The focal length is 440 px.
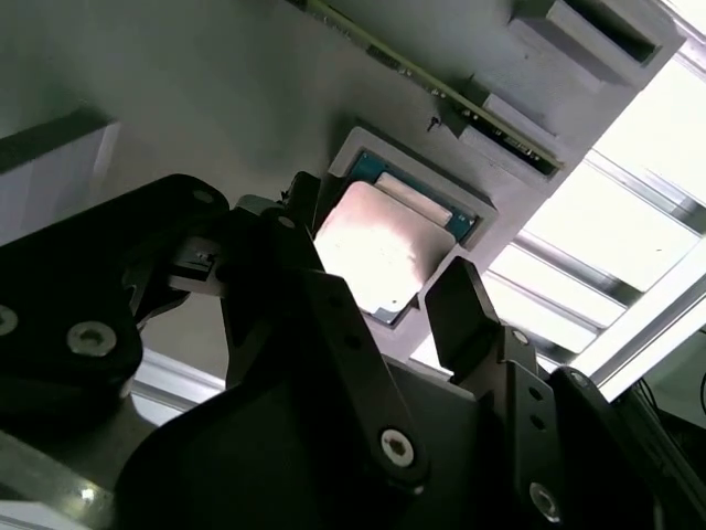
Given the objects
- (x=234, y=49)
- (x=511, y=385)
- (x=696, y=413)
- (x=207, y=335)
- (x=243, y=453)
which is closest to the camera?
(x=243, y=453)

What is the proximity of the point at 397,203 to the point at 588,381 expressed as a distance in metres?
0.075

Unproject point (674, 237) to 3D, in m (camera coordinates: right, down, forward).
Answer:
(0.129, -0.009, 0.172)

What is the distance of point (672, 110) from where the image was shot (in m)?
0.147

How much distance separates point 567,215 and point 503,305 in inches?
1.82

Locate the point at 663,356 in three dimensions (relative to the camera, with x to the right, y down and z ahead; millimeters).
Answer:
(146, 44, 202)

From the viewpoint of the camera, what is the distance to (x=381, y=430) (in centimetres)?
6.6

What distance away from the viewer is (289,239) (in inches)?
4.27

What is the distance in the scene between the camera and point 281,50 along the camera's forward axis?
13.4cm

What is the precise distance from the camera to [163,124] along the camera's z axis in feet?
0.478

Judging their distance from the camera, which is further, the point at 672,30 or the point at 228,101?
the point at 228,101

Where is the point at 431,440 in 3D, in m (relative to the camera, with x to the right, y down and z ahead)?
(0.014, 0.032, 0.077)

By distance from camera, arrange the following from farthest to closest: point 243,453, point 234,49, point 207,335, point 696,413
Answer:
point 696,413 → point 207,335 → point 234,49 → point 243,453

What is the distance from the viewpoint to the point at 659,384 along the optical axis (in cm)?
117.3

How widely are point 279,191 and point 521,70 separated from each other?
89 millimetres

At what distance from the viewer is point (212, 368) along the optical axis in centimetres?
20.2

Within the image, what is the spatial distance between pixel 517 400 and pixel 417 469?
0.116 ft

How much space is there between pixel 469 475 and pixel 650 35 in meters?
0.116

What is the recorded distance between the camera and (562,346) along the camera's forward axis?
202 mm

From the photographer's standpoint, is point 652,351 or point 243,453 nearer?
point 243,453

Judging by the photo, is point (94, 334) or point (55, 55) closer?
point (94, 334)

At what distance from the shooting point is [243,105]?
0.142m

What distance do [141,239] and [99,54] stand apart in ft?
0.280
